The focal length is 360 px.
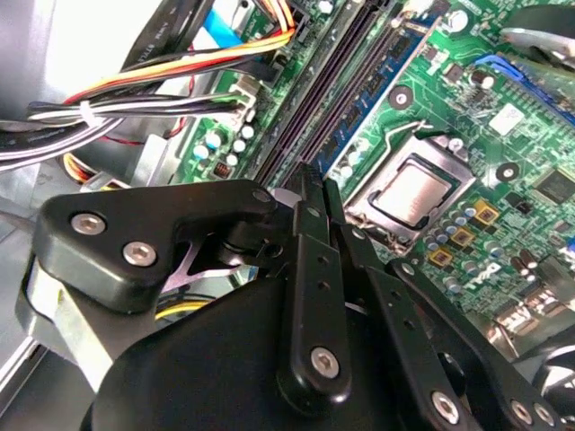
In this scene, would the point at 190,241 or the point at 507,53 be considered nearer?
the point at 190,241

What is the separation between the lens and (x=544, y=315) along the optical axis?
236mm

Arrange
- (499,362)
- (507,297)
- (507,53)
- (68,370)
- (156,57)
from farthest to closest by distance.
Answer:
(507,297)
(68,370)
(507,53)
(156,57)
(499,362)

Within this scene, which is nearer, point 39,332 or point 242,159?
point 39,332

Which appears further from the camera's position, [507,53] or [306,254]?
[507,53]

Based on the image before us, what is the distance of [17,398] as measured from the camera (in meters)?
0.187

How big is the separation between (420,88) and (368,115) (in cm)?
3.4

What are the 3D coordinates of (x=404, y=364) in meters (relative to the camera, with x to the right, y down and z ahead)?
(0.025, 0.032, 0.074)

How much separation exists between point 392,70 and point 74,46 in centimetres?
16.2

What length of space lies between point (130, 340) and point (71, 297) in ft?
0.049

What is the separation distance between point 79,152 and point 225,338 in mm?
192

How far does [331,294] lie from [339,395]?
0.026 m

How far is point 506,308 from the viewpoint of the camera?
24.4 centimetres

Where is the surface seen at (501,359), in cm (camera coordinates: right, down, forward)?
(5.9, 4.0, 9.6)

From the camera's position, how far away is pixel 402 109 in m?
0.177

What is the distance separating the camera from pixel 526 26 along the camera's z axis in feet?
0.389

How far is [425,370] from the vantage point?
7.4cm

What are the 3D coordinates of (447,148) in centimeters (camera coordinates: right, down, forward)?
(8.3, -3.3, 18.3)

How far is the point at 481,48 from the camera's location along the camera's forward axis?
160 millimetres

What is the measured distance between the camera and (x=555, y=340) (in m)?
0.188

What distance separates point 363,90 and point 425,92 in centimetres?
3.1

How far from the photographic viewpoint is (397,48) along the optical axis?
15.5 cm

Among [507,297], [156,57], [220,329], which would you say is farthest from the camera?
[507,297]
